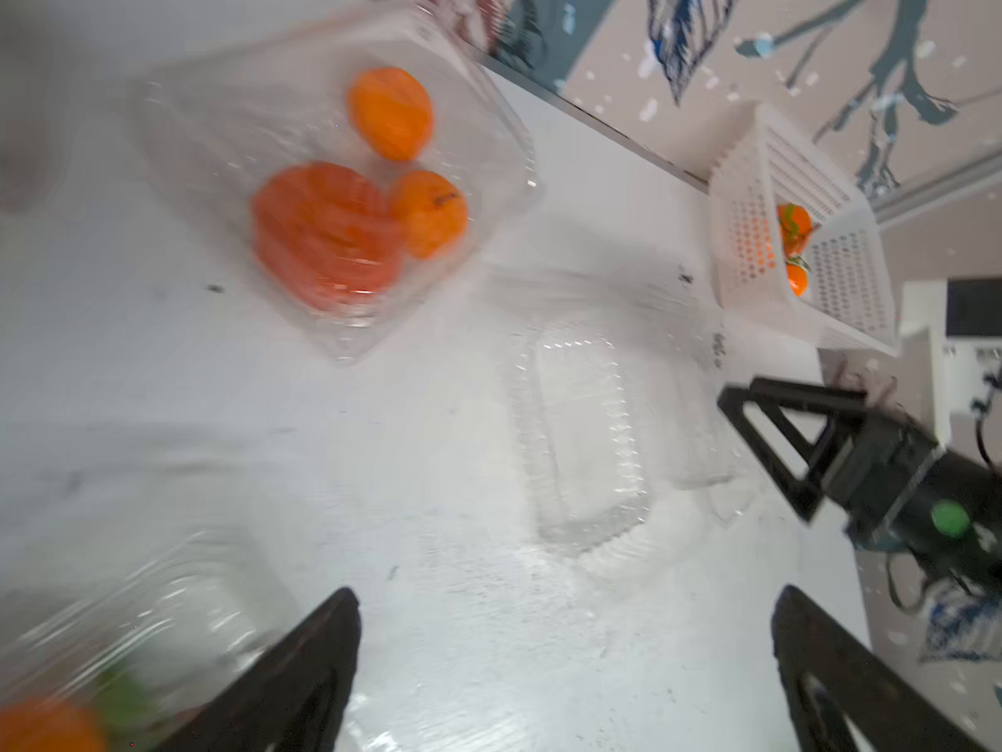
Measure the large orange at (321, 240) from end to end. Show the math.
Real size: about 7.4 cm
Opposite edges: (280, 282), (376, 186)
Size in pixels = sqrt((376 - 280)^2 + (282 - 186)^2) = 136 px
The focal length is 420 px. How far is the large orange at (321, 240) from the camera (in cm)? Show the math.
Depth = focal length * real size / size in pixels = 420 * 7.4 / 136 = 22.9 cm
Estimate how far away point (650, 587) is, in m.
0.39
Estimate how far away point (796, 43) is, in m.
0.46
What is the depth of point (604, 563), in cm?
36.6
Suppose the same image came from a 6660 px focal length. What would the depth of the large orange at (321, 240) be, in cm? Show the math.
Depth = focal length * real size / size in pixels = 6660 * 7.4 / 136 = 362.4 cm
